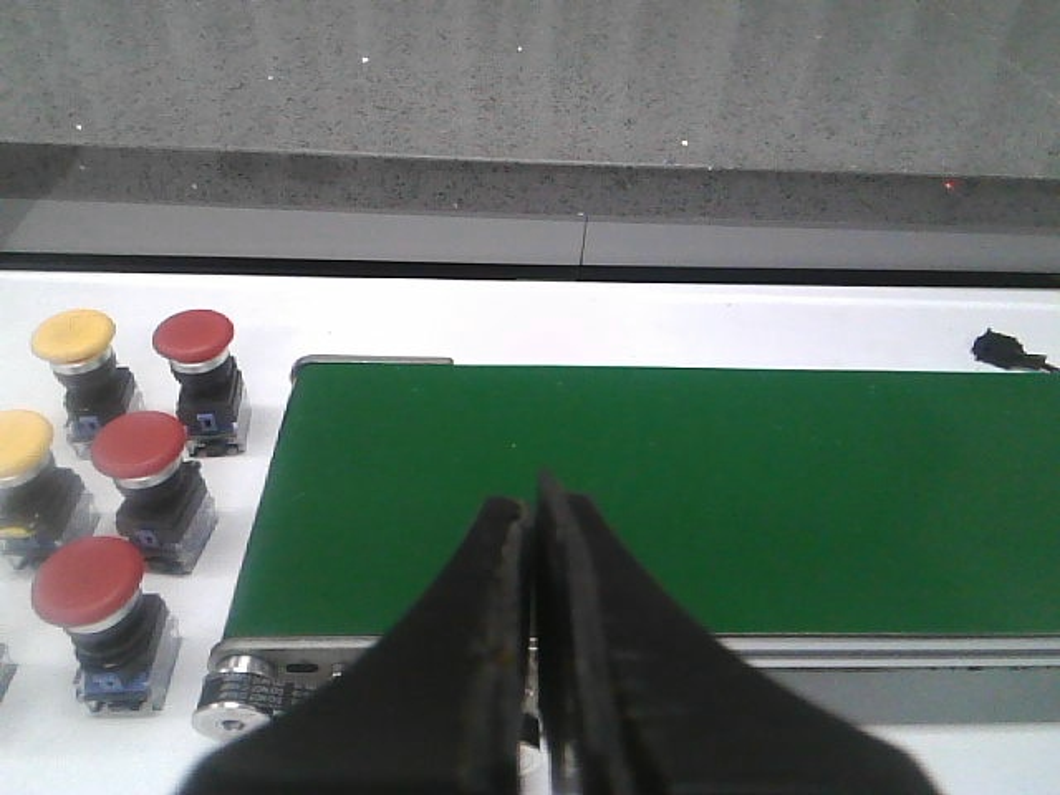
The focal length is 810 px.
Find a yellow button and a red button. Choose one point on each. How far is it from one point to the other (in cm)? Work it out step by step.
Yellow button: at (75, 335), depth ~ 40.8 cm
Red button: at (90, 578), depth ~ 30.6 cm
Difference in the image plane ~ 11.3 cm
Depth difference = 40.8 - 30.6 = 10.2 cm
Total distance = sqrt(difference in the image plane**2 + depth difference**2) = sqrt(11.3**2 + 10.2**2) = 15.2 cm
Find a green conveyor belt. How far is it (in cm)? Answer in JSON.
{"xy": [792, 501], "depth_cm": 35.6}
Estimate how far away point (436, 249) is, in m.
0.578
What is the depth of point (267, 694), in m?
0.283
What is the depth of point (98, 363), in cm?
41.4
